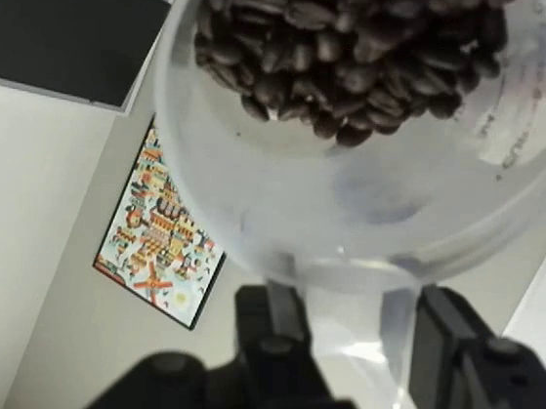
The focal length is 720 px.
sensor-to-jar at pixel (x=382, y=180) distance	0.174 m
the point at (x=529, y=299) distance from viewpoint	1.855 m
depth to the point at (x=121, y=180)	2.563 m
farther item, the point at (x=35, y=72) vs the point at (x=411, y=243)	the point at (x=35, y=72)
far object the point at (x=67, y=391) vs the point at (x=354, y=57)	the point at (x=67, y=391)
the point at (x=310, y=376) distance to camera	0.119 m
